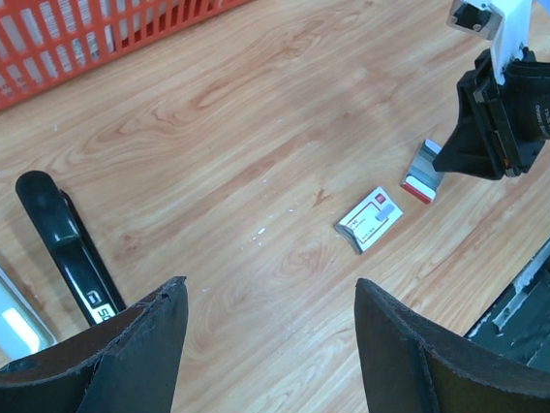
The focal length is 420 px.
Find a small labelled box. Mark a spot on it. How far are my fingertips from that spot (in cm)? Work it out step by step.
Where the fingertips would meet: pixel (269, 285), depth ~ 14.9 cm
Small labelled box: pixel (376, 213), depth ~ 43.4 cm
Ahead = object depth - fingertip depth = 43.4 - 14.9 = 28.5 cm
Right of the fingertips ~ 10.7 cm
Down from the fingertips ~ -4.1 cm
Distance = sqrt(ahead**2 + right**2 + down**2) = sqrt(28.5**2 + 10.7**2 + (-4.1)**2) = 30.7 cm
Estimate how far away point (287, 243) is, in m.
0.414
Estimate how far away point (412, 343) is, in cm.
9.0
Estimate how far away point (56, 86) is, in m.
0.407
